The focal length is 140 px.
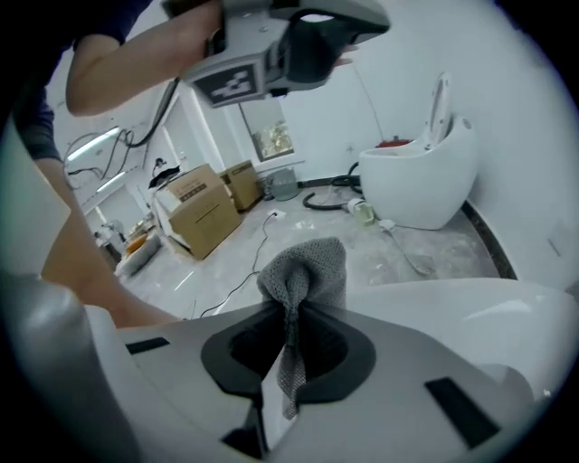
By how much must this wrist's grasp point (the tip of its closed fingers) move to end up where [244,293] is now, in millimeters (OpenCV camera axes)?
(-256, 281, 586)

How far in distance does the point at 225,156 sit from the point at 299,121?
1.599m

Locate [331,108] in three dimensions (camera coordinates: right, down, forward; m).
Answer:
(0.400, -1.279, 1.105)

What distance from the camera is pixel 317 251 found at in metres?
0.102

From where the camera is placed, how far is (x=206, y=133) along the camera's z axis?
2091 millimetres

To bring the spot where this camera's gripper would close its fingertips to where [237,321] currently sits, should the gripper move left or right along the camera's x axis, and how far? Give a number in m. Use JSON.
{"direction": "left", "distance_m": 0.025}

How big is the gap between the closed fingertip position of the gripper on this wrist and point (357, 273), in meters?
0.606

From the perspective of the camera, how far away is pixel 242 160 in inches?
80.50

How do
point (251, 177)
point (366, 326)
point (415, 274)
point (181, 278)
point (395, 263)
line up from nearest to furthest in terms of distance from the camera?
point (366, 326)
point (415, 274)
point (395, 263)
point (181, 278)
point (251, 177)

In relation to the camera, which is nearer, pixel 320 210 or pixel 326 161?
pixel 320 210

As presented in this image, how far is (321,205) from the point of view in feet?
3.899

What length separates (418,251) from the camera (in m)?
0.565

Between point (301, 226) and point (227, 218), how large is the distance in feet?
2.451

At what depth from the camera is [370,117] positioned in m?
0.984

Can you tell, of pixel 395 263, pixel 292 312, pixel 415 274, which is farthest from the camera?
pixel 395 263

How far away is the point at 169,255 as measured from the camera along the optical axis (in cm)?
140.8

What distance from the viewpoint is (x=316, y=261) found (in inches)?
3.97

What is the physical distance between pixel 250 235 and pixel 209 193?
52.4 cm

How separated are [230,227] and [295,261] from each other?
136.0 centimetres

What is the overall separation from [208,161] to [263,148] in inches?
50.74

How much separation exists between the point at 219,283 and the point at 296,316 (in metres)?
0.900

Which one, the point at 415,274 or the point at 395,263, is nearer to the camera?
the point at 415,274

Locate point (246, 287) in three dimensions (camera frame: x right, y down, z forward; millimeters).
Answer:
(-263, 310, 726)

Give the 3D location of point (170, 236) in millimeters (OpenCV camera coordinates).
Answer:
(-1011, 33, 913)

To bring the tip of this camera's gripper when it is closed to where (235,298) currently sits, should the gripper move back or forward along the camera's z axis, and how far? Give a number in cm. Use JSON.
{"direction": "forward", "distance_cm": 56.9}

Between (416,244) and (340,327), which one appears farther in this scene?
(416,244)

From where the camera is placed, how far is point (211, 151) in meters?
2.282
